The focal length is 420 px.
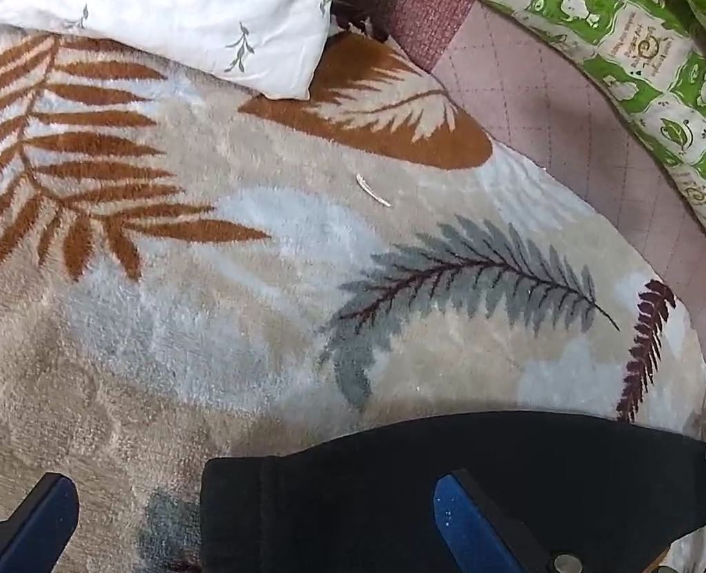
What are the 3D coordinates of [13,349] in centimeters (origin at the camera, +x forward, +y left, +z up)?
(11.1, 11.7, -1.8)

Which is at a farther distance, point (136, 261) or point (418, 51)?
point (418, 51)

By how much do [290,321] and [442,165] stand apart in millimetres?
143

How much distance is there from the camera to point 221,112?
7.26 inches

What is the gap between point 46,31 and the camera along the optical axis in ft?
0.488

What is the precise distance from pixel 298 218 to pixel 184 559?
14.6cm

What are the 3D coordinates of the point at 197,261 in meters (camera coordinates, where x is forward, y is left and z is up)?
(0.156, 0.059, 0.011)

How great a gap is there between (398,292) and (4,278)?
167 mm

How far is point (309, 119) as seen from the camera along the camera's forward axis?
0.209m

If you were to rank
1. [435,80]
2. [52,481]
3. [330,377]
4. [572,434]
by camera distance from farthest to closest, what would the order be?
1. [435,80]
2. [572,434]
3. [330,377]
4. [52,481]

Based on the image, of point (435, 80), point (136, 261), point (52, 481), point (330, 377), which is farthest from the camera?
point (435, 80)

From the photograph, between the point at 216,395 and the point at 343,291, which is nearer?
the point at 216,395

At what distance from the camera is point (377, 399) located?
17.2cm

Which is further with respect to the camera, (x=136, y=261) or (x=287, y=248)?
(x=287, y=248)

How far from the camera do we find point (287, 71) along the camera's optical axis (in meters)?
0.183

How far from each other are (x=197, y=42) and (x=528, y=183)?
0.237 m

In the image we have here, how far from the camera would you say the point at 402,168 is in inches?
8.99

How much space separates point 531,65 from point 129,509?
1.093ft

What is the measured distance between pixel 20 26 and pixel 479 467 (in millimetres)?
302

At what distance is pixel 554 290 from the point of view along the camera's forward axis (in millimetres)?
259

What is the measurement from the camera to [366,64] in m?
0.234

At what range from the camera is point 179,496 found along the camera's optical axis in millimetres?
124

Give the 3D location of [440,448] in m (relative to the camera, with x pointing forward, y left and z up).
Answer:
(0.164, -0.039, -0.065)
